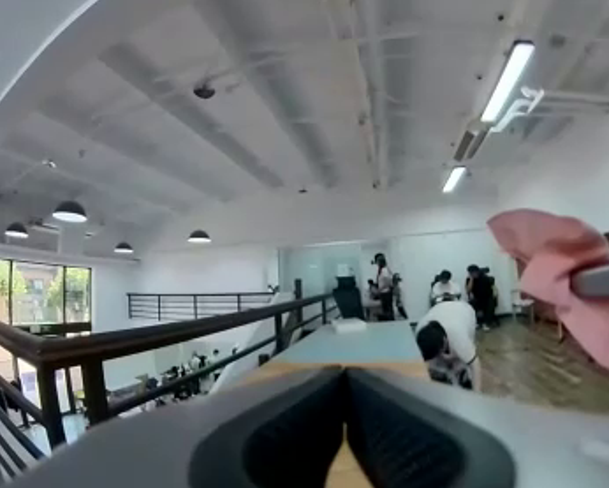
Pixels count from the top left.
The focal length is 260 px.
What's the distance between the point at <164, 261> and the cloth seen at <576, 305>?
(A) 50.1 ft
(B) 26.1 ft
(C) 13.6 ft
B

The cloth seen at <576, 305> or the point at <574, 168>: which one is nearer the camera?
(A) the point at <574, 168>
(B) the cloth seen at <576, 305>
B

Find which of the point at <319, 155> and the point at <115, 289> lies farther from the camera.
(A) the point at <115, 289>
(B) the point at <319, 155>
A

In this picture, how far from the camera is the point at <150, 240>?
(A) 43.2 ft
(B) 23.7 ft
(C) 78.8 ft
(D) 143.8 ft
B

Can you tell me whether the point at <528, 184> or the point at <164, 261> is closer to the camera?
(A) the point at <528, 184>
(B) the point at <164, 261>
A

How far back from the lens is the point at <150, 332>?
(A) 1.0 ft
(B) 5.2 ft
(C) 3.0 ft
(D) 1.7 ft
C

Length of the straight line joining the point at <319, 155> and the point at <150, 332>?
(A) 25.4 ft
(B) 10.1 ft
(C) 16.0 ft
C

